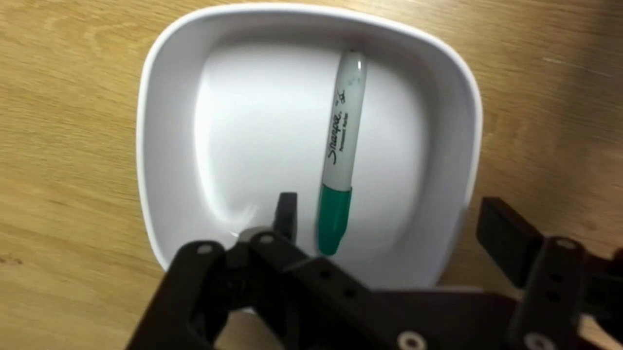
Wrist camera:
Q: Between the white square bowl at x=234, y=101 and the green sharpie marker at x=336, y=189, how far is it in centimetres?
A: Roughly 9.1 centimeters
